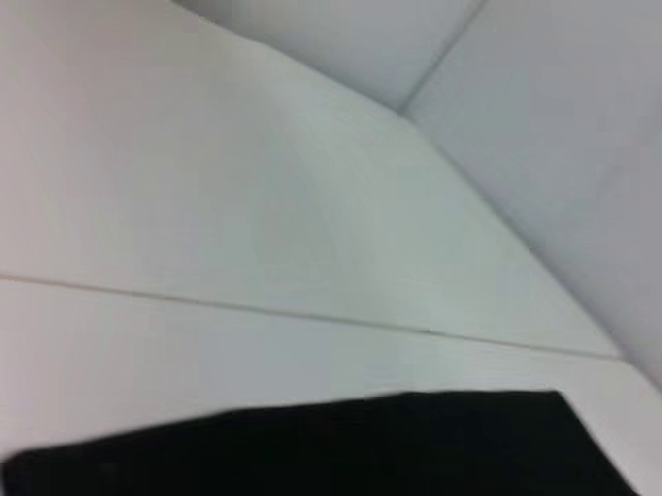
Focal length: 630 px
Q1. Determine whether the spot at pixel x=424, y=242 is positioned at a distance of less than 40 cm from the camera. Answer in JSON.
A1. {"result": false}

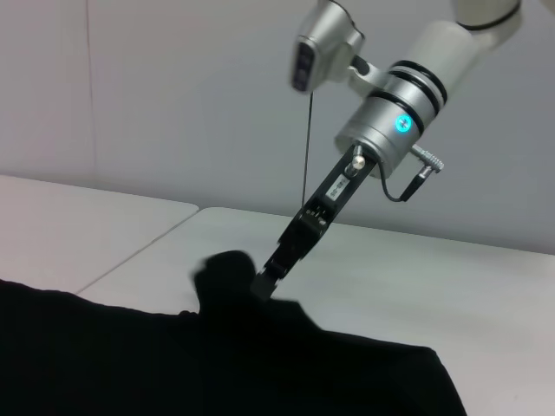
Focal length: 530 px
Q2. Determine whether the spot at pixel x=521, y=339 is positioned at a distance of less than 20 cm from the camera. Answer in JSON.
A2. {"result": false}

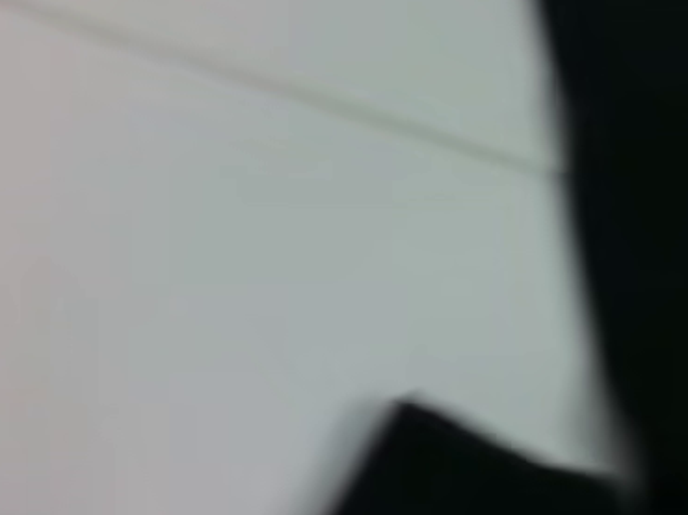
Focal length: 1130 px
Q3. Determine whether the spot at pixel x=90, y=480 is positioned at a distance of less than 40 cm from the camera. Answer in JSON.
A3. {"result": true}

